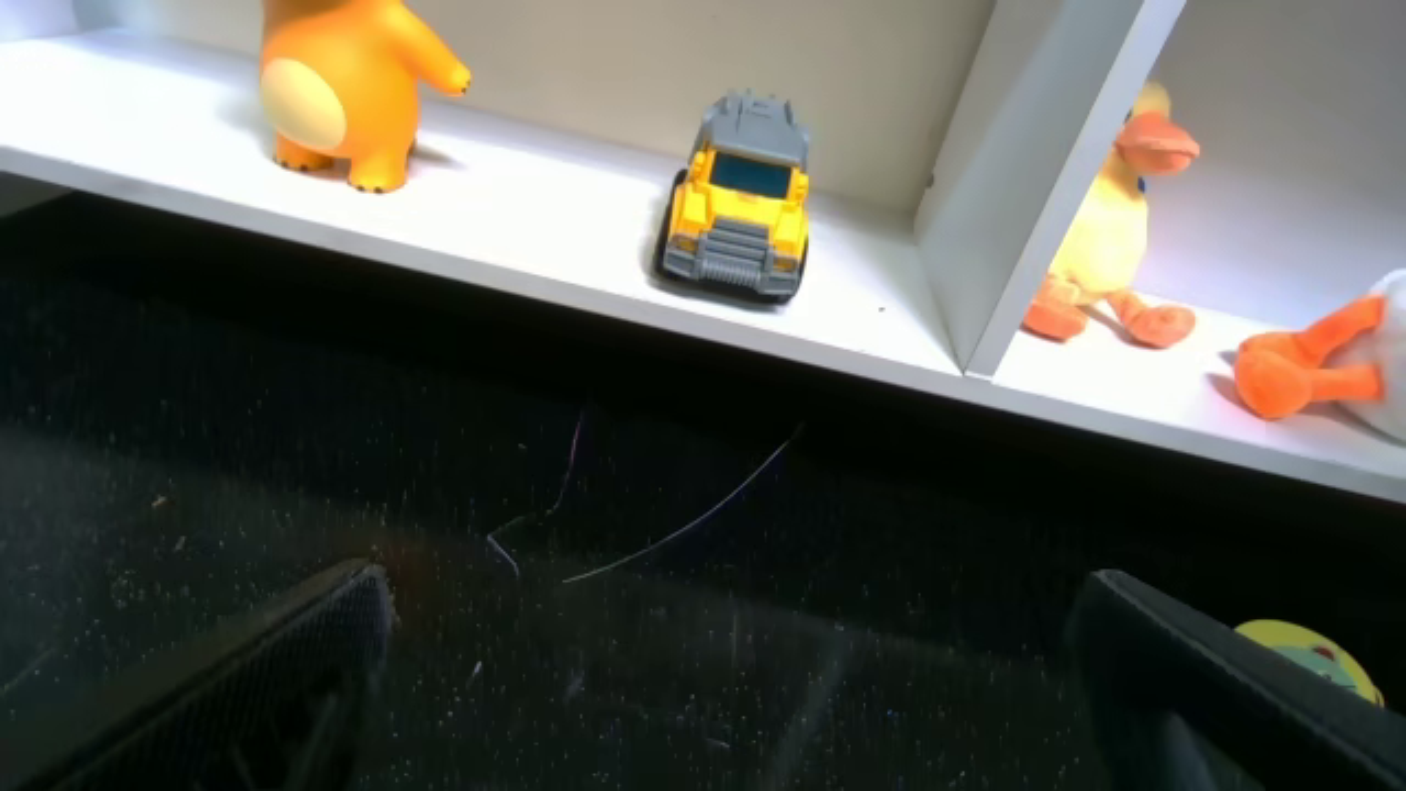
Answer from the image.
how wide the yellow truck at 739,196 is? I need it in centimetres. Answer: Roughly 5.8 cm
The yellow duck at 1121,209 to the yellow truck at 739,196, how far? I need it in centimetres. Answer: Roughly 19.8 cm
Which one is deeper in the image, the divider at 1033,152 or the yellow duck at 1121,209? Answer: The yellow duck
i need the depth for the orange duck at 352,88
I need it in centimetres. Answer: Roughly 29.9 cm
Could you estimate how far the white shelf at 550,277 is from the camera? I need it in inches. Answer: Roughly 11.7 in
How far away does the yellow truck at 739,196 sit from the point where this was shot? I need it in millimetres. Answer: Roughly 291 mm
